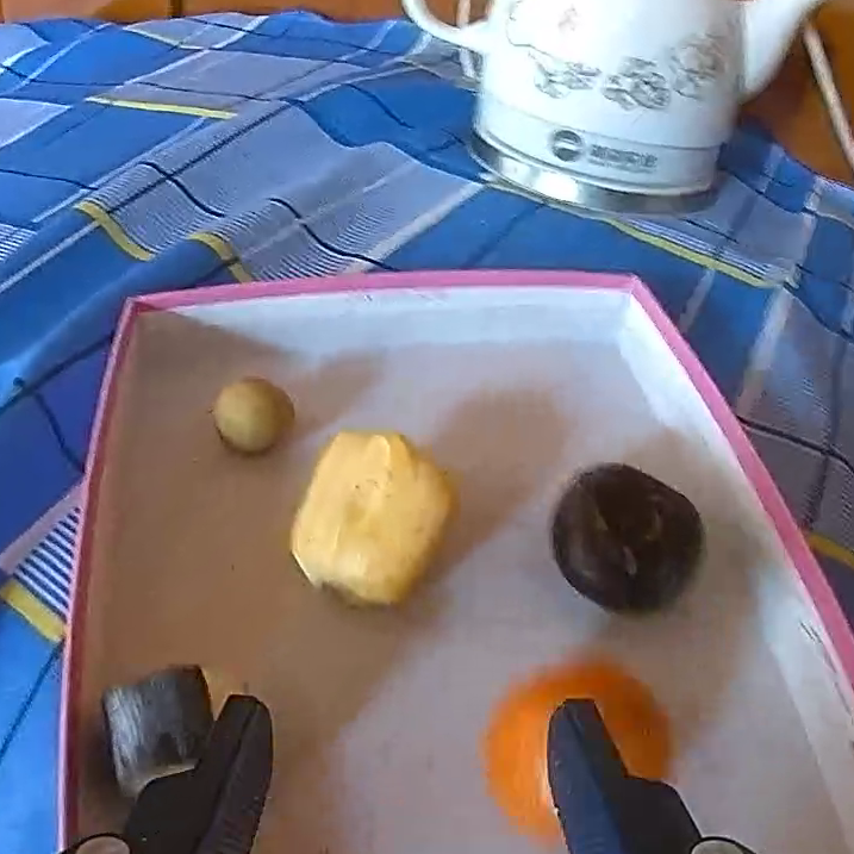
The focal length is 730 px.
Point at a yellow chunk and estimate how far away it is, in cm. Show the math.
Position in the image: (376, 505)
Opposite edges: (341, 592), (405, 437)
Span in the image = sqrt((405 - 341)^2 + (592 - 437)^2) = 168 px
Real span: about 4.3 cm
Distance from the camera = focal length * real span / span in the image = 730 * 4.3 / 168 = 18.7 cm
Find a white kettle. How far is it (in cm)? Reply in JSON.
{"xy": [622, 54], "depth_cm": 29.3}
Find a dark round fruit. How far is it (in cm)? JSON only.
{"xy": [628, 537], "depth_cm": 18.3}
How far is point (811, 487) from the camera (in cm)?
23.0
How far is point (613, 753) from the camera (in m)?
0.098
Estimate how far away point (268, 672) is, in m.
0.180
